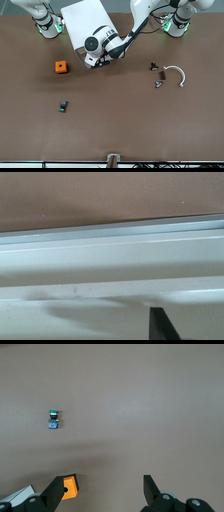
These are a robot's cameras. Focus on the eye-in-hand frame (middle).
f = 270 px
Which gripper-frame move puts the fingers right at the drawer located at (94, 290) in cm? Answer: right by 1.4 cm, up by 2.1 cm, back by 0.2 cm
